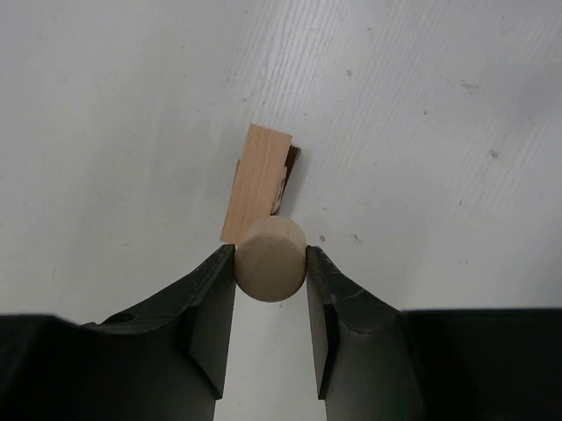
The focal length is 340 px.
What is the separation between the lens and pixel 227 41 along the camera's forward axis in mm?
261

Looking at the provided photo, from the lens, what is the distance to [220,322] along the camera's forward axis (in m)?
0.113

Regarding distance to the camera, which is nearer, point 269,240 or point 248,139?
point 269,240

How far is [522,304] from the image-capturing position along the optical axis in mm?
273

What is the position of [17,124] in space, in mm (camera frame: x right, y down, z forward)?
(-231, -79, 294)

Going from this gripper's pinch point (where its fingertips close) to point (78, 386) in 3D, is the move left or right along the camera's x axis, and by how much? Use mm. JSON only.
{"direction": "left", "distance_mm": 20}

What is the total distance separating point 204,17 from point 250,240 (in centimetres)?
21.0

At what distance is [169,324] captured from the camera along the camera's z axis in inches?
2.67

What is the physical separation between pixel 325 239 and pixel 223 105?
13.4 centimetres

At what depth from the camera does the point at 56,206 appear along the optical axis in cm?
30.5

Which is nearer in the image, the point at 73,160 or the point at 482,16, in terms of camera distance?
the point at 482,16

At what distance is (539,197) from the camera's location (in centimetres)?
25.6

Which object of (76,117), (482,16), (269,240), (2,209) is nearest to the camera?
(269,240)

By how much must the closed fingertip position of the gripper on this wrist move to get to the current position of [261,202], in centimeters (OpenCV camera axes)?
(-0.8, -2.4, 5.8)

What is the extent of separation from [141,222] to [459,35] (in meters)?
0.288

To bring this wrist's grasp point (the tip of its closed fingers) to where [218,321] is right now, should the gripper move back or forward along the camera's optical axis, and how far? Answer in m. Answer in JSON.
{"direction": "back", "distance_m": 0.040}

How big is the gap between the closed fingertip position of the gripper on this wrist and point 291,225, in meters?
0.015

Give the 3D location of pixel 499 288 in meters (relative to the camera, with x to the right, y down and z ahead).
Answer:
(0.173, 0.059, 0.273)

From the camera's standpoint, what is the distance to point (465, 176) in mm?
259

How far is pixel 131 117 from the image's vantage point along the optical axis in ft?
0.922

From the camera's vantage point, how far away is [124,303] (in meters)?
0.316

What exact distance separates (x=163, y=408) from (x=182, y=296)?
1.10 inches

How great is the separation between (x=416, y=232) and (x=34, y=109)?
335mm

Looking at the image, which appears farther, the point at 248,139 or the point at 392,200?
the point at 392,200

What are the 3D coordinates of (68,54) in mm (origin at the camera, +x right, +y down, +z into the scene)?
(-175, -131, 277)

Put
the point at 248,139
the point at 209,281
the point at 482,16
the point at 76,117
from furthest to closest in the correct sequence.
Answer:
the point at 76,117 > the point at 482,16 > the point at 248,139 > the point at 209,281

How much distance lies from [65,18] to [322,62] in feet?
0.685
